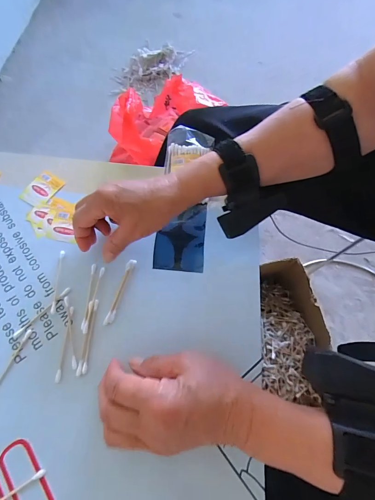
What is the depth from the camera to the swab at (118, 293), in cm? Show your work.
Edges: (133, 259), (106, 325)
Real size across the view ≈ 8.0 cm
Apparent size = √((133 − 106)² + (325 − 259)²) = 71 px
Focal length ≈ 290 px
Distance from the camera = focal length × real size / apparent size = 290 × 8.0 / 71 = 32.7 cm
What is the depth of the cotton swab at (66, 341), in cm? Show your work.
Edges: (71, 305), (59, 383)
Real size across the view ≈ 8.2 cm
Apparent size = √((71 − 59)² + (383 − 305)²) = 79 px
Distance from the camera = focal length × real size / apparent size = 290 × 8.2 / 79 = 30.1 cm
